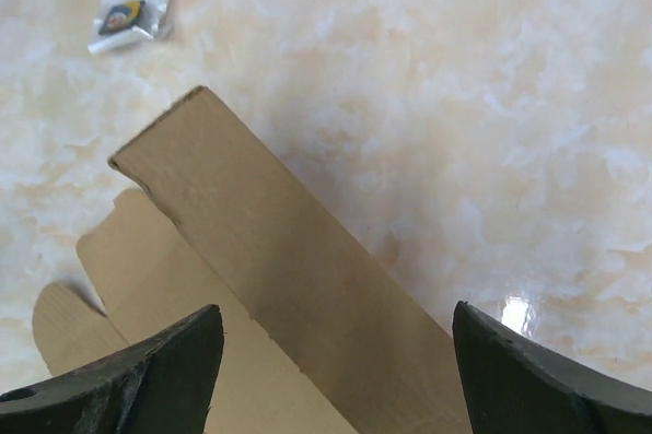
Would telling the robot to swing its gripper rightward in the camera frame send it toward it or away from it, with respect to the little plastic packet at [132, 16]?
away from it

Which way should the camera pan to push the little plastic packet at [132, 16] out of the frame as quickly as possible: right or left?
right

